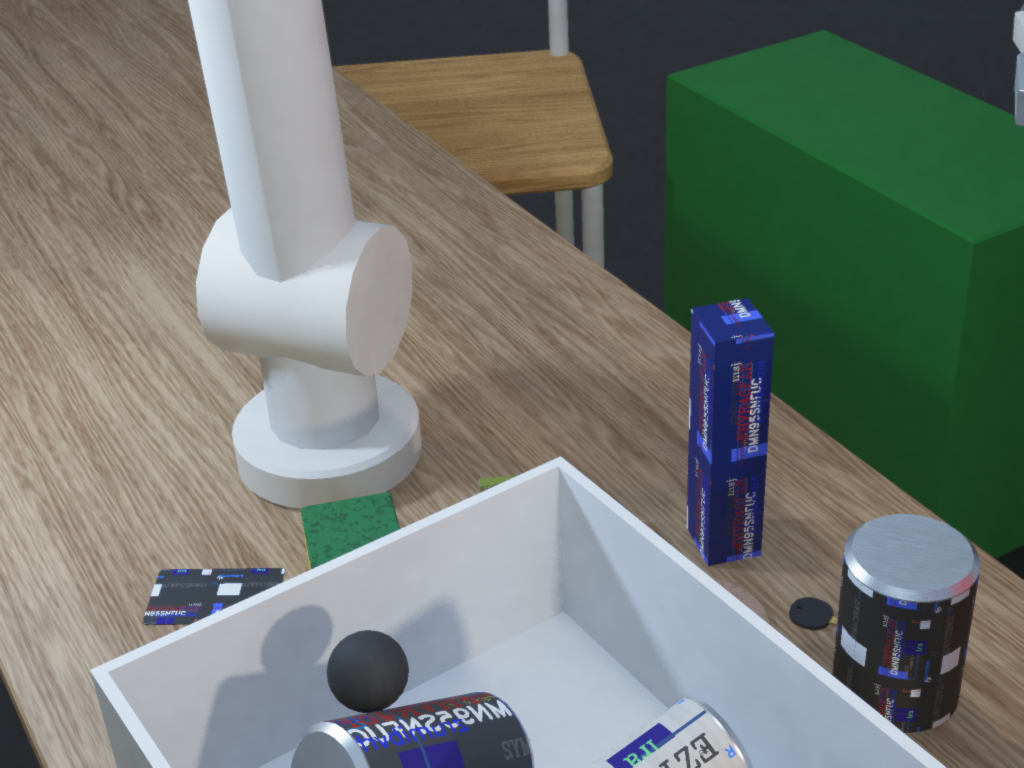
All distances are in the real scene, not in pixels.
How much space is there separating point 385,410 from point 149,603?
22.4cm

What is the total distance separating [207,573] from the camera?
1.032m

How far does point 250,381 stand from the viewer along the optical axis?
1.227m

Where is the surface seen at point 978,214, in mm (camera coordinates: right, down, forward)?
(520, -189, 1705)

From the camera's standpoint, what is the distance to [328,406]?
3.500 feet

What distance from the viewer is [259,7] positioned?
89.2 centimetres

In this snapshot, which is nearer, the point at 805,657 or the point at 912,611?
the point at 805,657

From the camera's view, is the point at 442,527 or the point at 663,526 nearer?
the point at 442,527

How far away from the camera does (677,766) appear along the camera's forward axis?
0.701 metres

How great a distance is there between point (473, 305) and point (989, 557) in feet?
1.621

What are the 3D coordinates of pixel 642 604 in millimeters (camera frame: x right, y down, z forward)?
(76, 128, 888)

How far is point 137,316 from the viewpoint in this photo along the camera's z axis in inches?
51.97

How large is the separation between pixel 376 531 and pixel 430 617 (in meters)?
0.106

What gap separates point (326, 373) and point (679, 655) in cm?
32.9

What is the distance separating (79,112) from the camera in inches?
66.67

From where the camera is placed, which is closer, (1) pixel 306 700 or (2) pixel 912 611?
(2) pixel 912 611

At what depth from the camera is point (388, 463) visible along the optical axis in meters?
1.083
